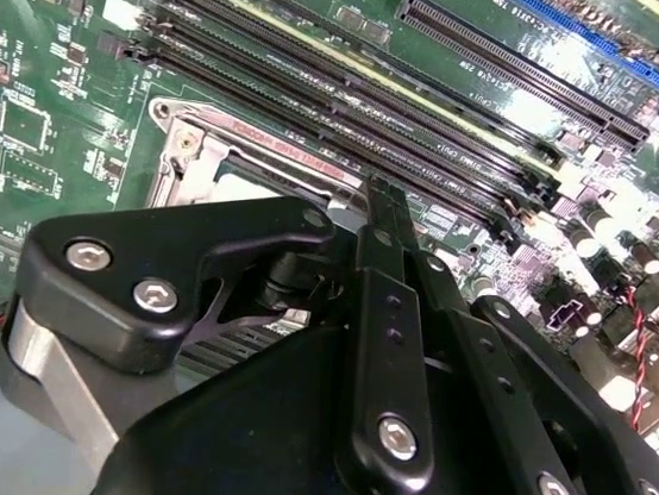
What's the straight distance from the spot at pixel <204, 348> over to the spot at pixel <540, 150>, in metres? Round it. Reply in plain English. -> Just about 0.16 meters.
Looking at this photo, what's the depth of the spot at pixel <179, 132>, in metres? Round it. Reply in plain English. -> Approximately 0.16 meters.
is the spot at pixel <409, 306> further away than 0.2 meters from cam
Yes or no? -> no
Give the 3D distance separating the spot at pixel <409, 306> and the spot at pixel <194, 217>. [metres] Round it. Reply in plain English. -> Around 0.05 meters, point to point.
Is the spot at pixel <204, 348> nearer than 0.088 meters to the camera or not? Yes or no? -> no
